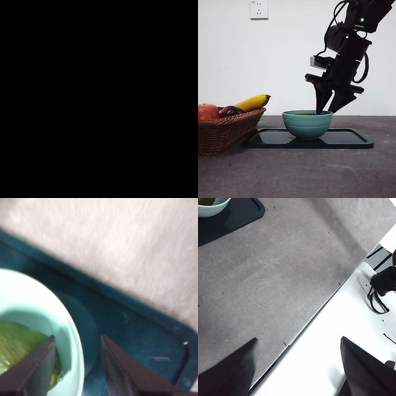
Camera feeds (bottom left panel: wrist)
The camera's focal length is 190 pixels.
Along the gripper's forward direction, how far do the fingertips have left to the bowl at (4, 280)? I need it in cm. 2 cm
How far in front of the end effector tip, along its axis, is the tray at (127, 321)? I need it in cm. 4 cm
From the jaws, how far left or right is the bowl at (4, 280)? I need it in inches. left 2 in
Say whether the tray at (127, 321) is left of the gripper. no
